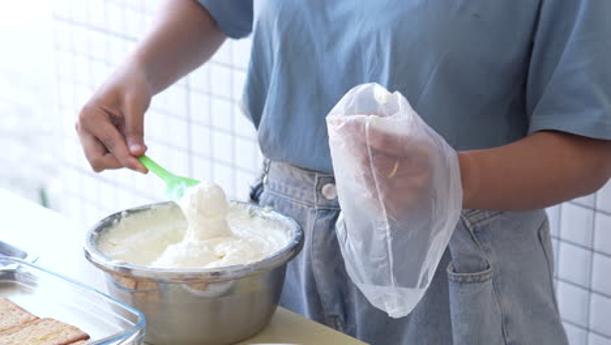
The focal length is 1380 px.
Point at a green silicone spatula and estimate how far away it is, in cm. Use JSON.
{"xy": [169, 178], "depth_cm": 167.0}
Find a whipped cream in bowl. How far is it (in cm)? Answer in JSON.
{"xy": [195, 234], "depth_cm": 159.0}
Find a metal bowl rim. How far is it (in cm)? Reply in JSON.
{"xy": [191, 271], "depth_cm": 147.5}
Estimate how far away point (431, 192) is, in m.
1.493
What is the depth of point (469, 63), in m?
1.617
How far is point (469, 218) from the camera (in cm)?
167.3
